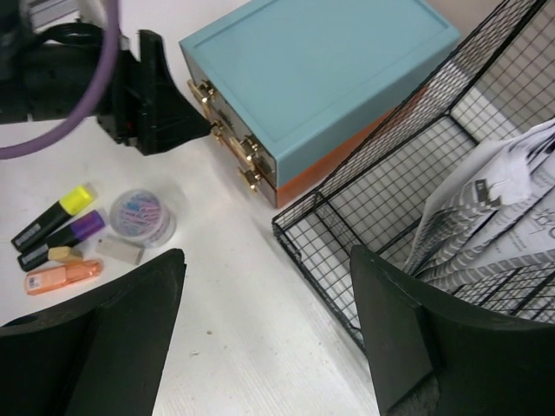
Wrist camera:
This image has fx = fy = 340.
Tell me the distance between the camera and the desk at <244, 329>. It's roughly 39.1 centimeters from the lens.
